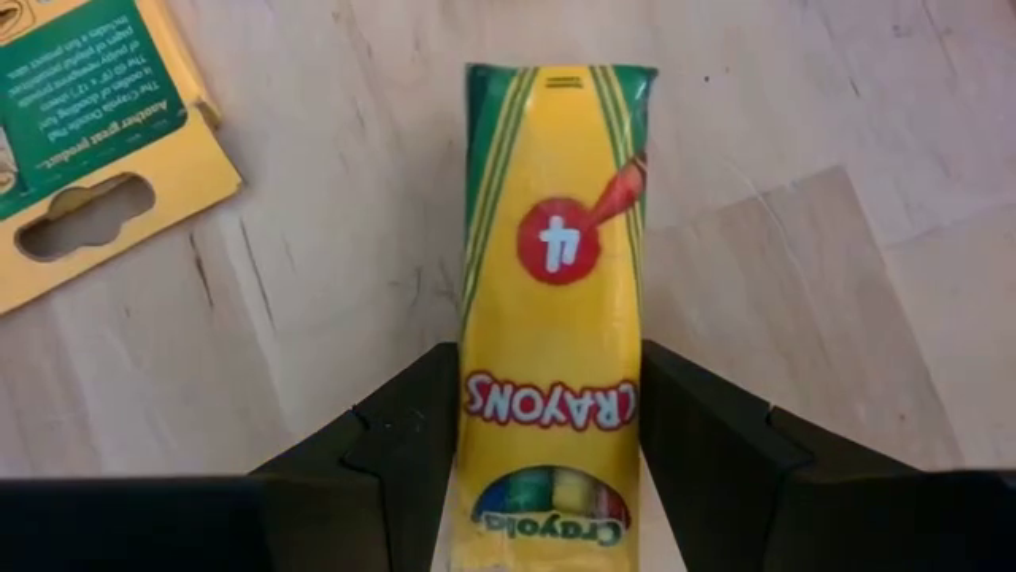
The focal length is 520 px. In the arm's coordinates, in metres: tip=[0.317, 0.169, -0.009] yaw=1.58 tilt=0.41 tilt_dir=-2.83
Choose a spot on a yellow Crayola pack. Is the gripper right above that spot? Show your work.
Yellow Crayola pack: pixel (545, 517)
Spot straight below the gripper: (555, 372)
Gap right in the picture ≈ 0.000 m
Gap up in the picture ≈ -0.022 m
Picture right, in the arm's axes = (cos(yaw), sin(yaw)) = (cos(1.58), sin(1.58)) = (-0.009, 1.000)
Picture up, in the arm's axes = (-sin(yaw), cos(yaw)) = (-1.000, -0.009)
Move = gap right × picture right + gap up × picture up = 0.000 × (-0.009, 1.000) + (-0.022) × (-1.000, -0.009) = (0.022, 0.000) m
Goal = tip + move = (0.317, 0.169) + (0.022, 0.000) = (0.339, 0.169) m
Length of the move = √(0.022² + 0.000²) = 0.022 m
Lined up (within 0.02 m)? 0.022 ≥ 0.02, so no
